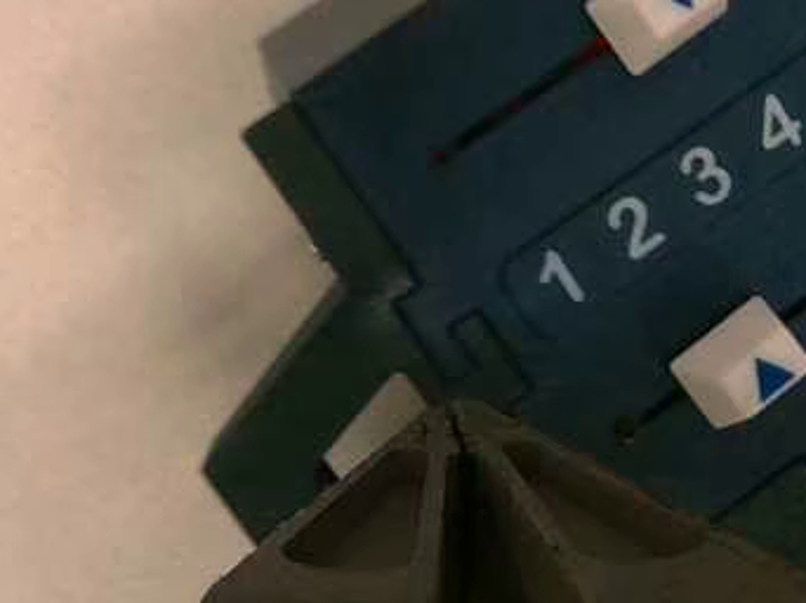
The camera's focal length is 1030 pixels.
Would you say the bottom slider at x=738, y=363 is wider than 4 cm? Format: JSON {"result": false}
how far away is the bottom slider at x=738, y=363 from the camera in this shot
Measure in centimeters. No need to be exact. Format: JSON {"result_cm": 16}
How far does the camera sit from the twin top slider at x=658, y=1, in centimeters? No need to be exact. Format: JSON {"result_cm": 15}
